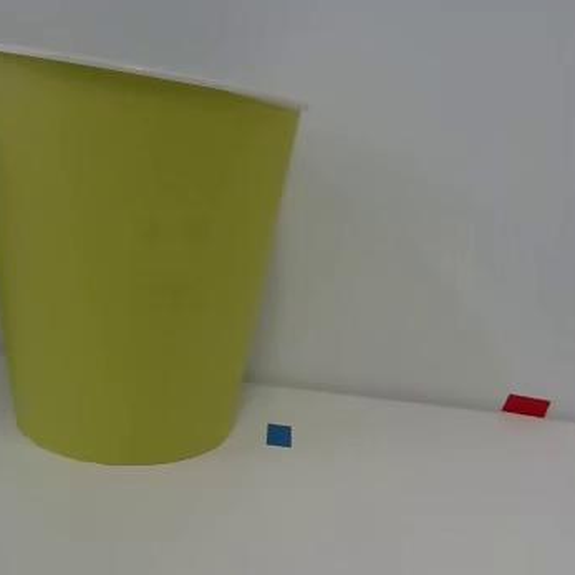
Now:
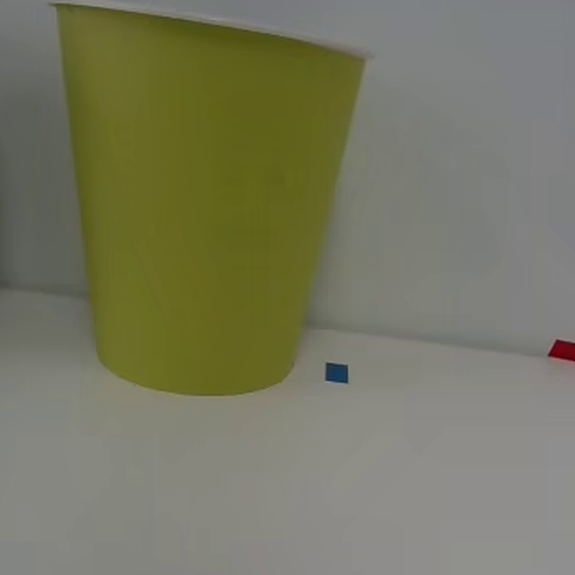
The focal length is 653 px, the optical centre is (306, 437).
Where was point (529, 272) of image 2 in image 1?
[478, 326]
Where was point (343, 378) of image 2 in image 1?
[286, 441]
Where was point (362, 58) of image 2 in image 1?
[296, 110]
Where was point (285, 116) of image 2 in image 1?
[213, 170]
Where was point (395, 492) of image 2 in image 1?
[338, 574]
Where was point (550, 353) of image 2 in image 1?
[504, 408]
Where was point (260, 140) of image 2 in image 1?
[186, 194]
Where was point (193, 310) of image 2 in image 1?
[117, 374]
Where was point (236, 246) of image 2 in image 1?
[163, 305]
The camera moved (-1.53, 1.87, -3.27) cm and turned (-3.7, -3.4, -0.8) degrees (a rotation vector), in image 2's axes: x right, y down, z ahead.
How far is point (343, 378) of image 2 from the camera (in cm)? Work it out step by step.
Same point in image 1: (286, 441)
Lens distortion: small
Without the rotation = (286, 441) rotated by (3.7, 3.4, 0.8) degrees = (325, 399)
Disparity in y = 399 - 378 = 21 px
Pixels from centre = 399 - 437 = -38 px
Depth = (focal length × move down - pixels from centre × move ahead) / disparity = (653 × 1.87 - (-38) × (-3.27)) / 21 = (1221.11 - 124.26) / 21 = 1096.85 / 21 = 52.2 cm
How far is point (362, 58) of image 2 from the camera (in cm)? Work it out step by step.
Same point in image 1: (296, 110)
Lens distortion: small
Without the rotation = (296, 110) rotated by (3.7, 3.4, 0.8) degrees = (340, 55)
Disparity in x = 340 - 362 = -22 px
Pixels from centre = 340 - 306 = 34 px
Depth = (focal length × move right - pixels from centre × move ahead) / disparity = (653 × (-1.53) - 34 × (-3.27)) / (-22) = (-999.09 - (-111.18)) / (-22) = -887.91 / (-22) = 40.4 cm
